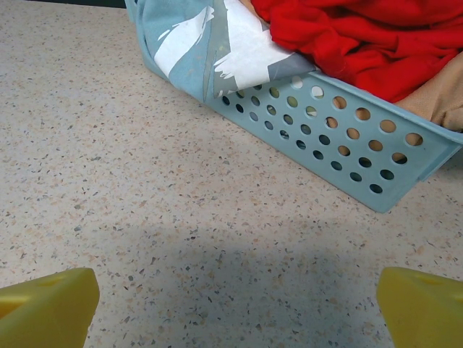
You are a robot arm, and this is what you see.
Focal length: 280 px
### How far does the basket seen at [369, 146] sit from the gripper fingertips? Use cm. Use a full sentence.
Measured at the fingertips, my distance to the basket is 12.5cm.

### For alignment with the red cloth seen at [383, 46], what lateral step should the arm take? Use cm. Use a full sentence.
I need to move sideways to line up with the red cloth, and the move is 8.3cm to the right.

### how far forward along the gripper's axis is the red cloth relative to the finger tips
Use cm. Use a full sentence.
The axial distance from the jaws to the red cloth is 10.6cm.

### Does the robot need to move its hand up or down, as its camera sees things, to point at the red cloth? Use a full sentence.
To be aimed dead at the red cloth, I should move in my camera view up.

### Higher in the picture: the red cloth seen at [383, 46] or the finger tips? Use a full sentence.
The red cloth seen at [383, 46] is higher in the picture.

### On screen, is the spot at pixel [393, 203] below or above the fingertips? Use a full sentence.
In the shot, the spot at pixel [393, 203] is above the fingertips.

